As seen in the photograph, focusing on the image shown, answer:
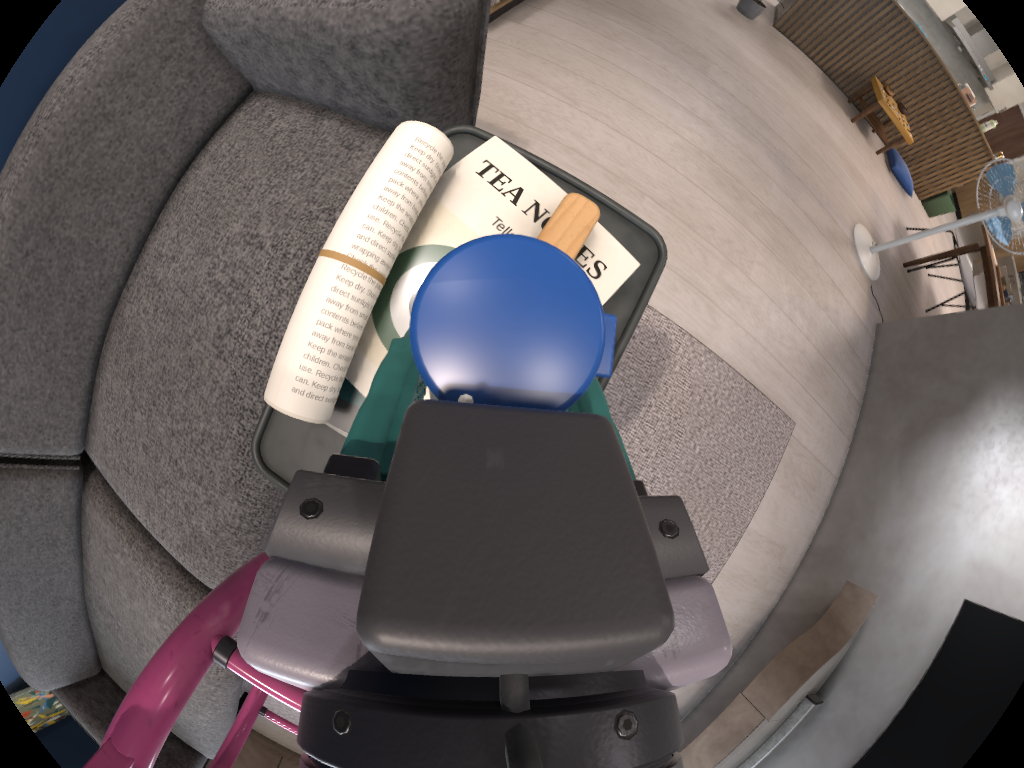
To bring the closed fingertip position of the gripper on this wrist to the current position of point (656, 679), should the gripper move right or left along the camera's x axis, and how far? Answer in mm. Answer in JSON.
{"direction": "right", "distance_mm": 31}

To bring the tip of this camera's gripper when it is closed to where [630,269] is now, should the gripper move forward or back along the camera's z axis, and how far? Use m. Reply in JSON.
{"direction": "forward", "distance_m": 0.153}

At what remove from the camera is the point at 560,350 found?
68 mm

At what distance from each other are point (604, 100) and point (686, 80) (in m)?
0.530

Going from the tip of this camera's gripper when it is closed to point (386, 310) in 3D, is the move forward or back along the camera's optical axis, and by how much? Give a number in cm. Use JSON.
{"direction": "forward", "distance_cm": 12.7}

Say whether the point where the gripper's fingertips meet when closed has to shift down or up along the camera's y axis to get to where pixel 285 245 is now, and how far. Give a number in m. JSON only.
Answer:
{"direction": "up", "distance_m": 0.185}

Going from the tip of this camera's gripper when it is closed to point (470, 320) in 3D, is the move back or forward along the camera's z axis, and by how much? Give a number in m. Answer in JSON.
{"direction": "back", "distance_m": 0.100}

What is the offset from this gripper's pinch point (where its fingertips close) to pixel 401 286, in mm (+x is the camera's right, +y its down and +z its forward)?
(-87, -57, 129)

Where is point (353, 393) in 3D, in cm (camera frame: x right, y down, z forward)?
(-14.4, 0.9, 30.1)

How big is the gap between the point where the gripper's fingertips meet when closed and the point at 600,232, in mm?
213

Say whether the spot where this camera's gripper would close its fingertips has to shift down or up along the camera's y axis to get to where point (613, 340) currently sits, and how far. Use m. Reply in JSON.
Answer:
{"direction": "down", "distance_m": 0.019}

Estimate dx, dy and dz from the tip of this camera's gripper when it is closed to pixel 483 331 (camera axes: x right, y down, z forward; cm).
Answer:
(0.4, 1.8, -10.0)

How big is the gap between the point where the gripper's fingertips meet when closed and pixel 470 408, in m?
0.121

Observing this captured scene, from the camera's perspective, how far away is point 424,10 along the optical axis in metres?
0.229

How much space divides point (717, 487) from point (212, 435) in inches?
52.36

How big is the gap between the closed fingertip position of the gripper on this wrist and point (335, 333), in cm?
14.0

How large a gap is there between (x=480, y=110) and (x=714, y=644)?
1.302 metres

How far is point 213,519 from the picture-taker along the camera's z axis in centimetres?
43.6

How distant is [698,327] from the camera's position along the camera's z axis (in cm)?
100.9

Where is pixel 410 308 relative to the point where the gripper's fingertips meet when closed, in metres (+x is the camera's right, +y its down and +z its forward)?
(-0.078, -0.037, 0.130)
